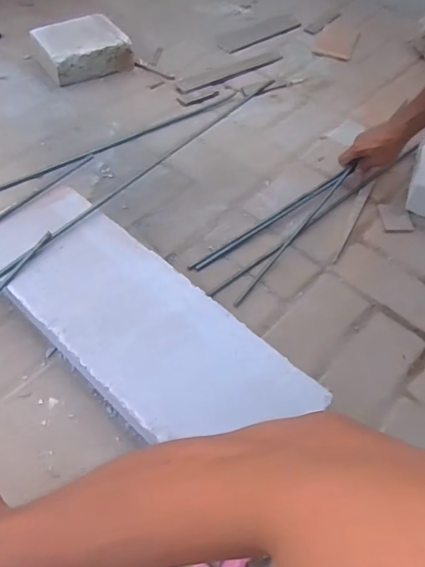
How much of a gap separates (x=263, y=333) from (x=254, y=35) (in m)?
0.863

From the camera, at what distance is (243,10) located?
1.197m

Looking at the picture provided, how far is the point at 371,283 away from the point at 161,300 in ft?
1.209

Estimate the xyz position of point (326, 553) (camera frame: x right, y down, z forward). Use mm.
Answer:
(42, 100, 164)

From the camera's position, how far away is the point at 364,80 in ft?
3.596

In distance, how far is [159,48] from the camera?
3.598 feet

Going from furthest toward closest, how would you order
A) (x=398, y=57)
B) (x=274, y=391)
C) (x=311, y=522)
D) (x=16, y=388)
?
1. (x=398, y=57)
2. (x=16, y=388)
3. (x=274, y=391)
4. (x=311, y=522)

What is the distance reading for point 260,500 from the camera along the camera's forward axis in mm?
193

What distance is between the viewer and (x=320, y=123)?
3.168 feet

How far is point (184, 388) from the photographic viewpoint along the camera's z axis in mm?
566

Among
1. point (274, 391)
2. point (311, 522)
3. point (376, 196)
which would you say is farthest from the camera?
point (376, 196)

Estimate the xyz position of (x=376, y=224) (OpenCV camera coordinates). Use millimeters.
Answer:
(307, -111, 826)

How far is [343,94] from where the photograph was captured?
105.6cm

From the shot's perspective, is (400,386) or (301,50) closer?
(400,386)

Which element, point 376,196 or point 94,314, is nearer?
point 94,314

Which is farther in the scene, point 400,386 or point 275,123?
point 275,123

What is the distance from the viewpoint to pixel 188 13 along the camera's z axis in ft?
3.886

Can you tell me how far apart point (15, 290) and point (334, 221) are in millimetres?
555

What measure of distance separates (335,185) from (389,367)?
1.171 feet

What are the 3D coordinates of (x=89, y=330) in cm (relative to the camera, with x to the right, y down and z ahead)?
(-16.9, 6.5, 60.7)

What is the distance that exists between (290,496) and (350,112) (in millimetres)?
973

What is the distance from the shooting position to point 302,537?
6.80 inches

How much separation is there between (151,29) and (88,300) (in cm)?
84.0
